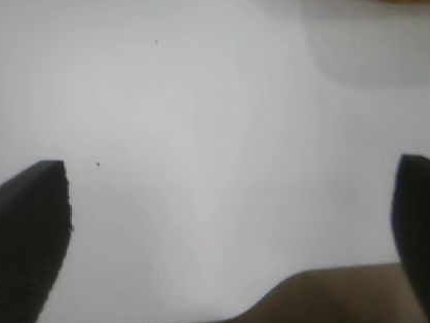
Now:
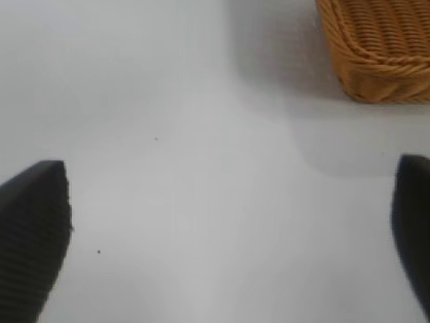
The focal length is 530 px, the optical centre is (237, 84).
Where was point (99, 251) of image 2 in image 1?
[98, 164]
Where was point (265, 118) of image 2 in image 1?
[278, 17]
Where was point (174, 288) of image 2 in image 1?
[178, 201]
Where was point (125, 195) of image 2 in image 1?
[124, 102]
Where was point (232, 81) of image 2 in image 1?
out of view
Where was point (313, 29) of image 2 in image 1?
out of view
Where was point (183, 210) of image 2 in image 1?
[186, 119]
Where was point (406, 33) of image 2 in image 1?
out of view
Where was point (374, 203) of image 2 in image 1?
[392, 114]
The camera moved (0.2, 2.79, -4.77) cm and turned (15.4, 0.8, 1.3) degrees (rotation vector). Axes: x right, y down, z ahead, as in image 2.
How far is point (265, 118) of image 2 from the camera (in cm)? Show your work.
Same point in image 1: (278, 17)
Lens distortion: small
With the camera's turn undone = (278, 17) rotated by (-15.4, -0.8, -1.3) degrees = (271, 159)
Disparity in y = 159 − 118 = 41 px
Pixels from centre = 159 − 84 = 75 px
Depth = (focal length × move down − pixels from centre × move ahead) ÷ disparity = (530 × 2.79 − 75 × (-4.77)) ÷ 41 = (1478.7 − (-357.75)) ÷ 41 = 1836.45 ÷ 41 = 44.8 cm
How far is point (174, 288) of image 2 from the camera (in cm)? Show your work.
Same point in image 1: (178, 201)
Lens distortion: small
With the camera's turn undone = (178, 201) rotated by (-15.4, -0.8, -1.3) degrees = (169, 366)
Disparity in y = 366 − 288 = 78 px
Pixels from centre = 366 − 84 = 282 px
Depth = (focal length × move down − pixels from centre × move ahead) ÷ disparity = (530 × 2.79 − 282 × (-4.77)) ÷ 78 = (1478.7 − (-1345.14)) ÷ 78 = 2823.84 ÷ 78 = 36.2 cm
